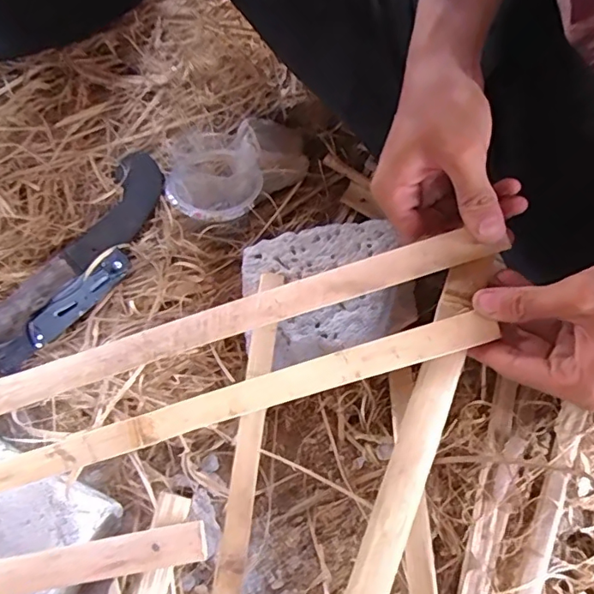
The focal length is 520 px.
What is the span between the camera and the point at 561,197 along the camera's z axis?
0.365 m

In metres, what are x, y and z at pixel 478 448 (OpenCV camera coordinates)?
(0.161, 0.136, 0.463)

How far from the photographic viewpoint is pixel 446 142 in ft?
1.103

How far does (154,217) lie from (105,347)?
242mm

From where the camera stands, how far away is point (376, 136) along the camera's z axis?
532mm

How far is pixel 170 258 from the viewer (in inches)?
21.02

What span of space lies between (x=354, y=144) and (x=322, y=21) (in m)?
0.142

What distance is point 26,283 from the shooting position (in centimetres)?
50.8

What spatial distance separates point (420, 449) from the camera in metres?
0.320

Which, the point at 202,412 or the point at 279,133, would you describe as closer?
the point at 202,412

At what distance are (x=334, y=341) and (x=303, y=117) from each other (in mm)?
291

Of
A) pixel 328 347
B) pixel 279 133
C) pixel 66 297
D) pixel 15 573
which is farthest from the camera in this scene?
pixel 279 133

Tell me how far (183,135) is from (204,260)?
0.482ft

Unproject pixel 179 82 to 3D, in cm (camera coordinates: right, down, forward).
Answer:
(-12.8, -23.2, 57.4)

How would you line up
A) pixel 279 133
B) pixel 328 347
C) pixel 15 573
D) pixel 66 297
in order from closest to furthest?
1. pixel 15 573
2. pixel 328 347
3. pixel 66 297
4. pixel 279 133

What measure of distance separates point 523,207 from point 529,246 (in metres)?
0.033

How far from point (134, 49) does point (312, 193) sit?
0.814 feet

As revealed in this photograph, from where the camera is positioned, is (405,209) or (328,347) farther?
(328,347)

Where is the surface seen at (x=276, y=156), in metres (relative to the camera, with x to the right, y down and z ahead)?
(-0.022, -0.144, 0.544)

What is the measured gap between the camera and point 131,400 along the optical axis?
484mm

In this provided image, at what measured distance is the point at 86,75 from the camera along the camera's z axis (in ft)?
1.847

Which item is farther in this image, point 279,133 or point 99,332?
point 279,133

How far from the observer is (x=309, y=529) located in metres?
0.460
